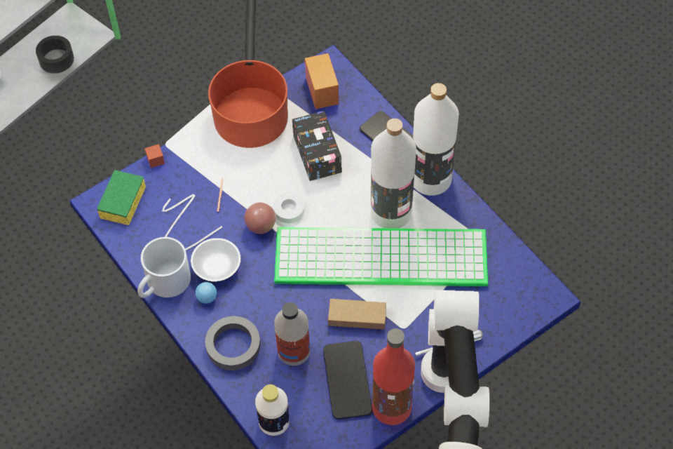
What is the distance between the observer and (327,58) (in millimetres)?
2920

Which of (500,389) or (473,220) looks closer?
(473,220)

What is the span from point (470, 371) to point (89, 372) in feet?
4.71

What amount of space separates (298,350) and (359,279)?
0.737ft

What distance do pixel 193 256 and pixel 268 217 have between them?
0.17 metres

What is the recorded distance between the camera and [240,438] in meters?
3.24

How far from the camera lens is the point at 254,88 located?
2962 mm

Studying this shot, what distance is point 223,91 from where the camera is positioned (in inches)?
115.32

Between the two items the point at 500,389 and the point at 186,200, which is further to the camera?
the point at 500,389

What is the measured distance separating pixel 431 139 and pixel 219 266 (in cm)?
50.7

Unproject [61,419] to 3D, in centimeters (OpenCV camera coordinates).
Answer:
(-68.0, 48.3, 327.0)

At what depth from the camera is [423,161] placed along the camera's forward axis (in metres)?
2.71

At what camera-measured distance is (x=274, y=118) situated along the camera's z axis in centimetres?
282.3

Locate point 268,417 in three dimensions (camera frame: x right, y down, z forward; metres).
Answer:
(-0.126, 0.359, 2.458)

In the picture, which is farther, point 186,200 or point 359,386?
point 186,200

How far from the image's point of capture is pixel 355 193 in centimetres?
281.6

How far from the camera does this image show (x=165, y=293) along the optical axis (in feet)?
8.78
